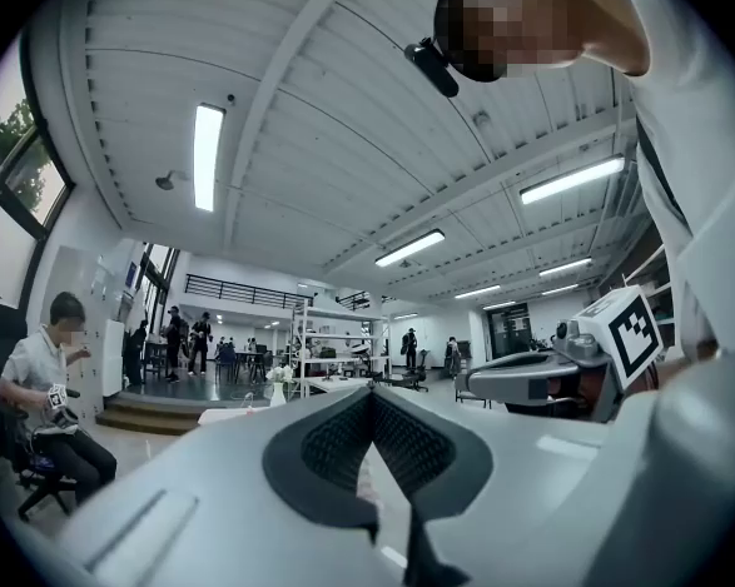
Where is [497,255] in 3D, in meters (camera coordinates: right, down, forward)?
(2.470, -0.718, 3.123)

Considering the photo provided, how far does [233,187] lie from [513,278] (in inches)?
221.32

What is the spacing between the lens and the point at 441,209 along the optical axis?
83.14 inches

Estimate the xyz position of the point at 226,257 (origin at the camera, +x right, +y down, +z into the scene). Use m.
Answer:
(-2.392, -0.617, 2.732)

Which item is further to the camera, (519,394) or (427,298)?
(427,298)

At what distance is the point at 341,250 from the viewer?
336.2 cm

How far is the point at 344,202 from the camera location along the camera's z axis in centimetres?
220.8

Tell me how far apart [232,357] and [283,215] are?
3449 mm

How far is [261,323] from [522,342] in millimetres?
6717

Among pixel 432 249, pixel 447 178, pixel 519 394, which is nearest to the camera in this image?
pixel 519 394

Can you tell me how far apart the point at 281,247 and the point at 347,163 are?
2.042 m

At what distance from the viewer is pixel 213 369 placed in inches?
141.09

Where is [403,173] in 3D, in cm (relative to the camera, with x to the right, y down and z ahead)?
(38.6, -129.0, 179.9)

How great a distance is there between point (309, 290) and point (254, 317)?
5.151 feet

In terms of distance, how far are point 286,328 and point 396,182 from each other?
412.5 cm

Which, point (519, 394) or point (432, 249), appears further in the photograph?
point (432, 249)

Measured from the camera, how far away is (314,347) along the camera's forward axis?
135.36 inches

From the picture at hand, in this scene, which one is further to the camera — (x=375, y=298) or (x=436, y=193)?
(x=375, y=298)

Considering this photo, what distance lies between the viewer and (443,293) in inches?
190.41

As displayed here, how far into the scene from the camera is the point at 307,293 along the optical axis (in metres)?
4.718

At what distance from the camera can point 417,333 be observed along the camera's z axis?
4.800m

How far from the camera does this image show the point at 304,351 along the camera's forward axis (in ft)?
9.062

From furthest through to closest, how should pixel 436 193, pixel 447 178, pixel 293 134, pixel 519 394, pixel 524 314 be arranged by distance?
pixel 524 314 > pixel 436 193 > pixel 447 178 > pixel 293 134 > pixel 519 394
